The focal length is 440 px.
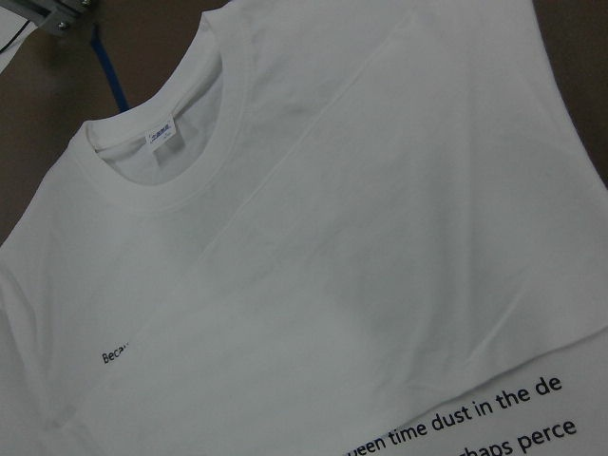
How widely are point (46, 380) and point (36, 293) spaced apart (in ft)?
0.269

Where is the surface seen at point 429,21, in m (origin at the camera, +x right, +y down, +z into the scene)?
(0.081, -0.133, 0.284)

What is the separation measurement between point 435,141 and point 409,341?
0.127 m

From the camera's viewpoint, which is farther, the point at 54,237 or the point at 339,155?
the point at 54,237

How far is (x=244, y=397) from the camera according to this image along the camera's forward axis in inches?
12.71

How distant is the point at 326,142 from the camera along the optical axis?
1.011 feet

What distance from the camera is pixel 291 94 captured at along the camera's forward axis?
0.321 m

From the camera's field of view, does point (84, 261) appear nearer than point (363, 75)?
No

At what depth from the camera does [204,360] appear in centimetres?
33.8

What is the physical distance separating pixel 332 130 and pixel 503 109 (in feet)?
0.360

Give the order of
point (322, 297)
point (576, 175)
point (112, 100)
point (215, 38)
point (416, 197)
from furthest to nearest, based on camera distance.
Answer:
point (112, 100) → point (215, 38) → point (322, 297) → point (416, 197) → point (576, 175)

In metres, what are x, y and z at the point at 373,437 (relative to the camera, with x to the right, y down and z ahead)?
(0.044, 0.136, 0.283)

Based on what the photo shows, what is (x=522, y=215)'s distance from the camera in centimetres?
25.4

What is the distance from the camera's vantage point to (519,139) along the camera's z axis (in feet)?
0.842

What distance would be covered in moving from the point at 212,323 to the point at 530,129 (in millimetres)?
255

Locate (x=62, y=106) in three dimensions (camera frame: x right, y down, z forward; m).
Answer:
(-0.231, -0.114, 0.417)

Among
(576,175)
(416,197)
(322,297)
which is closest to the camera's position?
(576,175)

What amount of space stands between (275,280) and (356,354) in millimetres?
77

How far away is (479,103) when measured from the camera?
0.877 ft

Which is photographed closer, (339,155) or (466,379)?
(466,379)

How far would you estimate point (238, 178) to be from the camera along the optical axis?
335mm

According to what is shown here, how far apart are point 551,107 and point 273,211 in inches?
7.39

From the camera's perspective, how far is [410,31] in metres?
0.288
